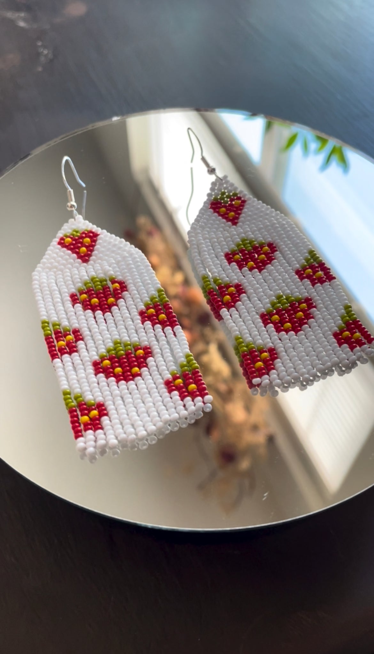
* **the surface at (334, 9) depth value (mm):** 367
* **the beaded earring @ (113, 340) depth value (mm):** 251
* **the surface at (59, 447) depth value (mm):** 239
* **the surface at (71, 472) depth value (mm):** 235
